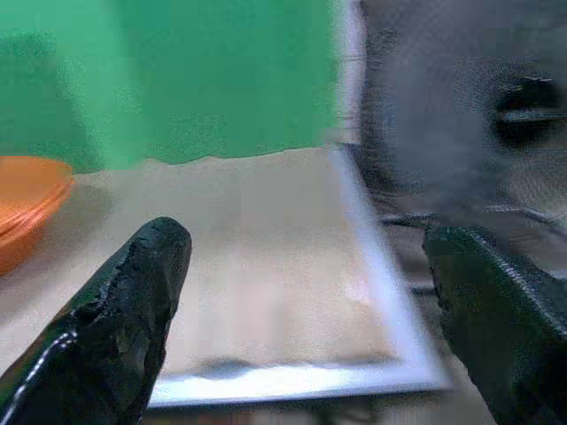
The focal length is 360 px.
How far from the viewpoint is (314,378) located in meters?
0.214

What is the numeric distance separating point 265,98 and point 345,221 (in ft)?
0.620

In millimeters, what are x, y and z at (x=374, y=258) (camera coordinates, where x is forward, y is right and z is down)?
(294, 75, 40)

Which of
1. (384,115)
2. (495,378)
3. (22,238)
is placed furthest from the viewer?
(384,115)

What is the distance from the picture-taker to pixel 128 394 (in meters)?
0.066

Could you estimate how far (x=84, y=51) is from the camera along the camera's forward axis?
408 mm

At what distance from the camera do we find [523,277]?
6.7cm

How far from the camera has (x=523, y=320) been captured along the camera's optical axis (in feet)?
0.208

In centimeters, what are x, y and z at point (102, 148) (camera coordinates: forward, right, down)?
(46.9, -23.7, -8.1)

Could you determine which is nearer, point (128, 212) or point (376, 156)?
point (128, 212)

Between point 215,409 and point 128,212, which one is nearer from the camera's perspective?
point 215,409

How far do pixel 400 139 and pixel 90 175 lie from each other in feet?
1.405

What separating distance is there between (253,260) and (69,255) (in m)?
0.174

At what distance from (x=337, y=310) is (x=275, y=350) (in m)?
0.052

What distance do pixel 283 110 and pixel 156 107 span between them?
0.509ft

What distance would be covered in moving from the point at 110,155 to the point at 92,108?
63 mm

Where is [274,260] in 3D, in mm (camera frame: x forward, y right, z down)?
(303, -8, 43)

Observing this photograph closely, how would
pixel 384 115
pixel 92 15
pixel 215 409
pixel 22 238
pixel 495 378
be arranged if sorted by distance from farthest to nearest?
pixel 384 115 → pixel 92 15 → pixel 22 238 → pixel 215 409 → pixel 495 378

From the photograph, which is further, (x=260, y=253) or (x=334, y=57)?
(x=334, y=57)

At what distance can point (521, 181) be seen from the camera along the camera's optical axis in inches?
20.50

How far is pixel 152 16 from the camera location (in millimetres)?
387

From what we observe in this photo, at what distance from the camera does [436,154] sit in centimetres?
51.5

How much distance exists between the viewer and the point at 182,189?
42.2 cm
